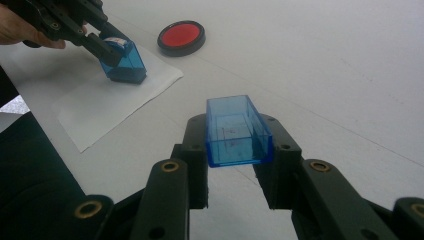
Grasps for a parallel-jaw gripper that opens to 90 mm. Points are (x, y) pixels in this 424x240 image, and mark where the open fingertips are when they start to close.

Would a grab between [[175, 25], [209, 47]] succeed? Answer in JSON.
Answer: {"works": true}

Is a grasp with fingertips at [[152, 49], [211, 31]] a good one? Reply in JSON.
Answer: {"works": true}

